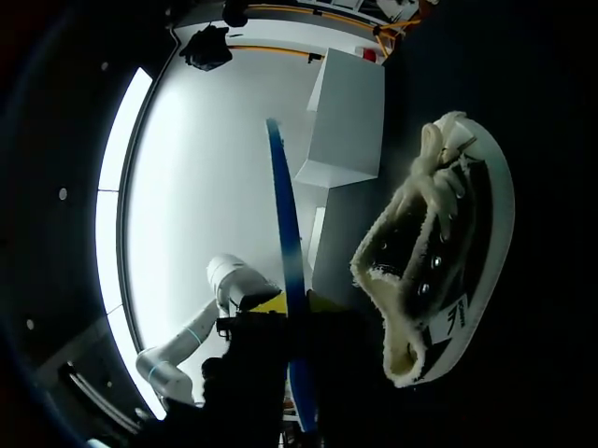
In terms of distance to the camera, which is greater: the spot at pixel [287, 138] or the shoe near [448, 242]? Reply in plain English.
That would be the spot at pixel [287, 138].
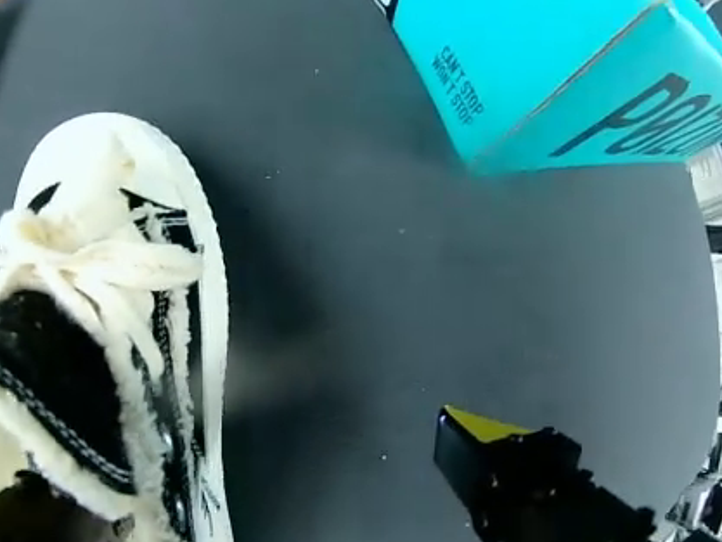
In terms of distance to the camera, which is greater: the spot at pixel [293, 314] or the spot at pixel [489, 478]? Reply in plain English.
That would be the spot at pixel [293, 314].
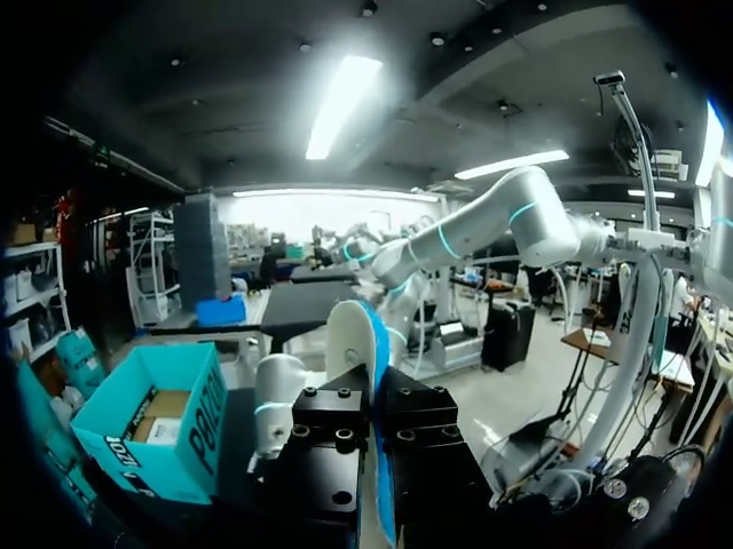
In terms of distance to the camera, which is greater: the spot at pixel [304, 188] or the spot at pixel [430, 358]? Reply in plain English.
That would be the spot at pixel [304, 188].
